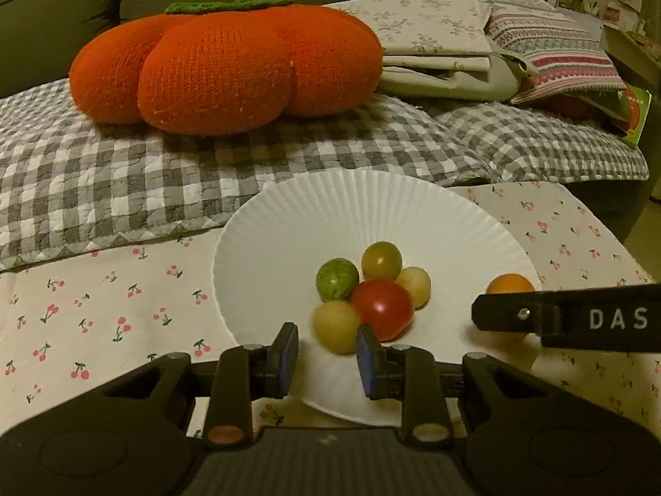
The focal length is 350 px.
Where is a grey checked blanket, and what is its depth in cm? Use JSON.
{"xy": [55, 184], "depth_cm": 22.6}
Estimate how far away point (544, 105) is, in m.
0.51
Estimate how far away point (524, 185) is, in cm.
34.4
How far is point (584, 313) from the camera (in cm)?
9.3
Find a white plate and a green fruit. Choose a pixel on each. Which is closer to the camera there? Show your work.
White plate: pixel (312, 219), depth ≈ 25.9 cm
Green fruit: pixel (336, 275), depth ≈ 21.2 cm
Compare the depths: 21.2 < 25.9
Answer: green fruit
